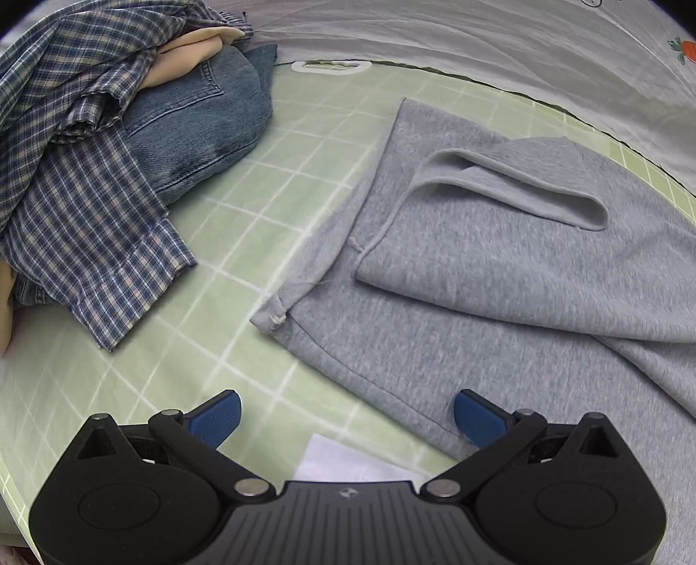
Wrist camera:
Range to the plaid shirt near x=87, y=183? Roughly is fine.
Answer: Approx. 15 centimeters
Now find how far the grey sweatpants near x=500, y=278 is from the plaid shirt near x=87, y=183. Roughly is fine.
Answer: Approx. 26 centimeters
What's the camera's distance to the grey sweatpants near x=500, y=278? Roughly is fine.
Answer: Approx. 15 centimeters
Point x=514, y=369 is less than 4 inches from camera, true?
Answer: No
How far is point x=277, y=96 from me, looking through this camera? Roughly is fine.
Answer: Approx. 27 centimeters
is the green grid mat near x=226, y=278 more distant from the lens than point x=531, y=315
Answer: Yes
